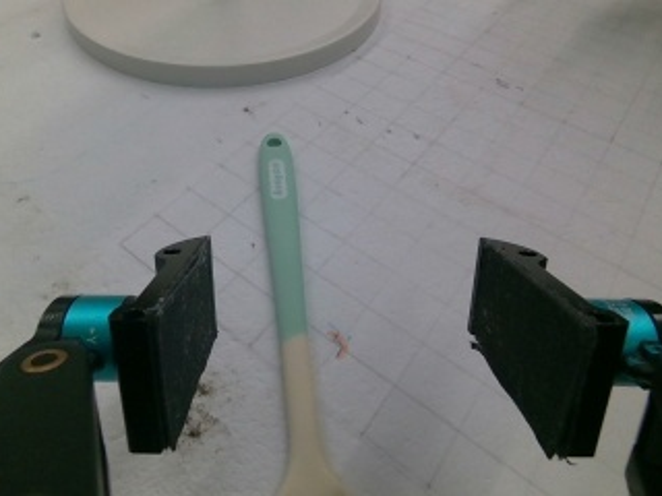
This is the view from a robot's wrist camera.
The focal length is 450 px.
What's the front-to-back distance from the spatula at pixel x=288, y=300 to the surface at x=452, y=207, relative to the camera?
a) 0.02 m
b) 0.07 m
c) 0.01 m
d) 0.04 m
d)
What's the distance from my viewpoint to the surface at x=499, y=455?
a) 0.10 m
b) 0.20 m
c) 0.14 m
c)
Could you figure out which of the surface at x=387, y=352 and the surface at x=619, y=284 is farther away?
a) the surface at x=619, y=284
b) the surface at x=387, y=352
a)
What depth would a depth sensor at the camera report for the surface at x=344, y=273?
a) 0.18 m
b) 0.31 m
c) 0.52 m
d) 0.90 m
a)
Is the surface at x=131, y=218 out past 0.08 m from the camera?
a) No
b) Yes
b)
